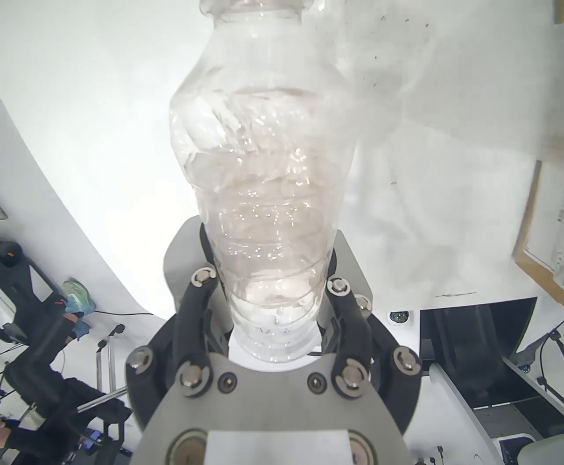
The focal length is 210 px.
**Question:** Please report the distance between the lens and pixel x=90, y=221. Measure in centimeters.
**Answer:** 20.5cm

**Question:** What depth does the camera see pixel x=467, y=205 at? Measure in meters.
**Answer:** 0.151m

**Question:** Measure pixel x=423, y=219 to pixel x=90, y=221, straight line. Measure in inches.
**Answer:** 12.1in

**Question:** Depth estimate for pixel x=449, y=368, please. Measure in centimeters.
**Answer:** 62.0cm

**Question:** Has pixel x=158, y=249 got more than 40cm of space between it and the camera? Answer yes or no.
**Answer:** No

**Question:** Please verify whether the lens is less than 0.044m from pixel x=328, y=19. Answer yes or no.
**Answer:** No

